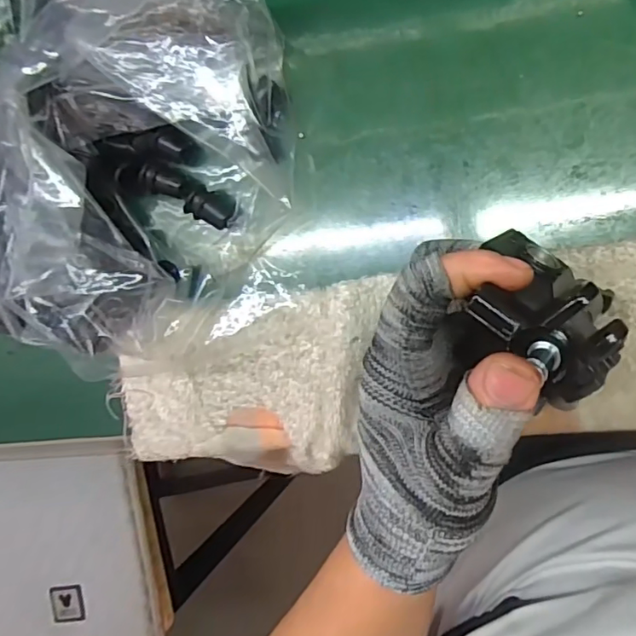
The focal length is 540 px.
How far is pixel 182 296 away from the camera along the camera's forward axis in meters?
0.309

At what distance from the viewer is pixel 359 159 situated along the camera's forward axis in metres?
0.291

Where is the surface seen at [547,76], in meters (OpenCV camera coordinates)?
(0.120, -0.128, 0.255)

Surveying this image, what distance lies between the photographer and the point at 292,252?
0.306 meters

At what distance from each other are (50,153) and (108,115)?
0.120ft

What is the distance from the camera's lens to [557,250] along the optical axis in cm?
25.3

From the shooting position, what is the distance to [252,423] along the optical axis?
322 millimetres

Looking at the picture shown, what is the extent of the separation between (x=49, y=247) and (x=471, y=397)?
21.8 centimetres

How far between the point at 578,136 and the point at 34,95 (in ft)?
0.890

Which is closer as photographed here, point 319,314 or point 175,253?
point 319,314

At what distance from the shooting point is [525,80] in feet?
0.849

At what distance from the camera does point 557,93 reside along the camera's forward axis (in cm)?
25.4

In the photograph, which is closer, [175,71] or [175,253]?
[175,71]

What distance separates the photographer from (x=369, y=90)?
0.932 feet

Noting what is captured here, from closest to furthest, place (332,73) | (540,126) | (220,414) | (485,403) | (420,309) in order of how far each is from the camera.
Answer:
(485,403) → (420,309) → (540,126) → (332,73) → (220,414)

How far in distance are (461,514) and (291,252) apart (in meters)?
0.166

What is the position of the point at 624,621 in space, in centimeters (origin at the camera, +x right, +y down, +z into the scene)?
(13.4, 13.0, 22.9)

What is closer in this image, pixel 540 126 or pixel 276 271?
pixel 540 126

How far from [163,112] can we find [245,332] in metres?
0.121

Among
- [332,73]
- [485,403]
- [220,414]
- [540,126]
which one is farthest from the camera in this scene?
[220,414]

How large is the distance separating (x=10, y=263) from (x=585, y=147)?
283mm

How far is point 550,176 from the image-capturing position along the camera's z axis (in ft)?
0.852

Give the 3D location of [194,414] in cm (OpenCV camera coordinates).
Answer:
(-6.5, 5.1, 32.5)
